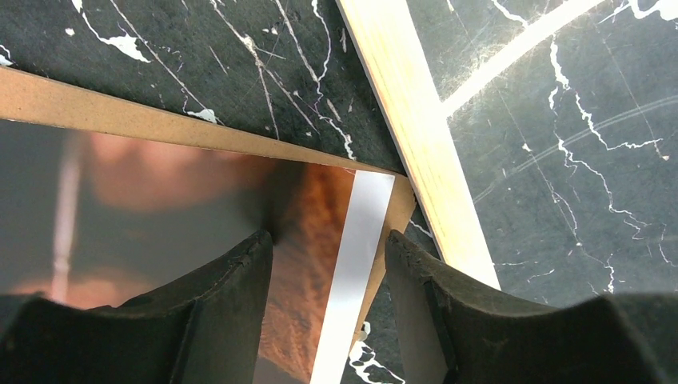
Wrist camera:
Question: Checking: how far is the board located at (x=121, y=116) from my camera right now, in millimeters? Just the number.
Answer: 124

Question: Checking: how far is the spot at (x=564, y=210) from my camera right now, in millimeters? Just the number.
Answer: 150

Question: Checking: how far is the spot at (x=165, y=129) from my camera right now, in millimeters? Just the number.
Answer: 127

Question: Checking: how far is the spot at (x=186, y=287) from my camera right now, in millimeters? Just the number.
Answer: 83

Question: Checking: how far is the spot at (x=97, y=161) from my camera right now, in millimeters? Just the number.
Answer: 133

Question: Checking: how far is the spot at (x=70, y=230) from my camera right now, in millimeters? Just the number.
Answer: 146

